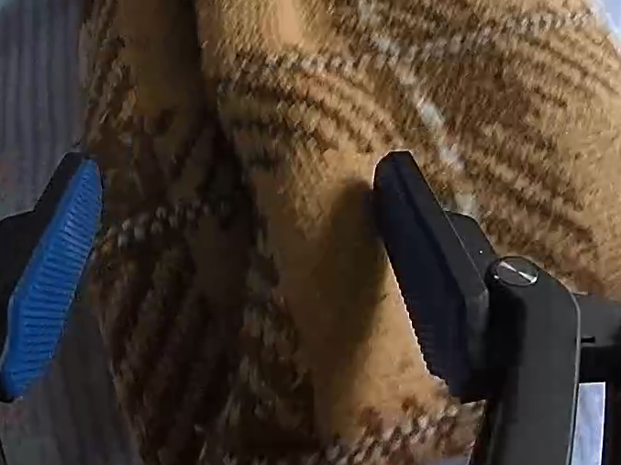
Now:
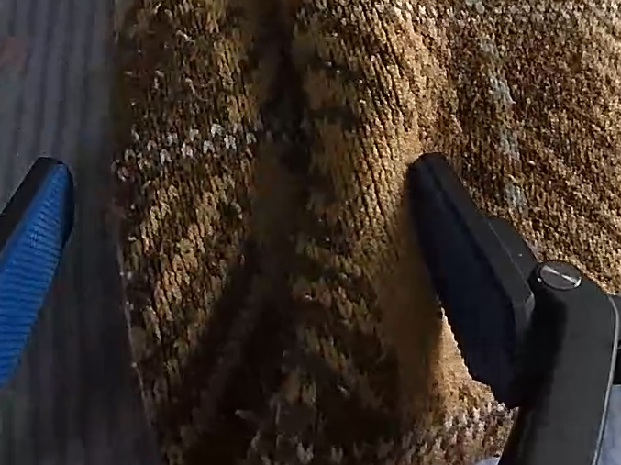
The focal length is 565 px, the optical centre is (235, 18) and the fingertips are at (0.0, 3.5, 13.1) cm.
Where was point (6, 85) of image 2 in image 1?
[5, 198]
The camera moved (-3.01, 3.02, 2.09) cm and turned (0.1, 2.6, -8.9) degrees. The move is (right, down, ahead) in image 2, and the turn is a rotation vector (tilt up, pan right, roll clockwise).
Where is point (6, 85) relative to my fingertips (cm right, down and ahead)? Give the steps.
In image 1: (5, 198)
Lens distortion: too large to triangulate
Depth by eye ≈ 15.2 cm
Right of the camera ≈ -6.6 cm
Down from the camera ≈ 1.9 cm
From the fingertips = (right, down, depth) - fingertips = (-6.6, 1.9, 15.2) - (0.0, 3.5, 13.1) = (-6.6, -1.6, 2.1) cm
Between the fingers? no
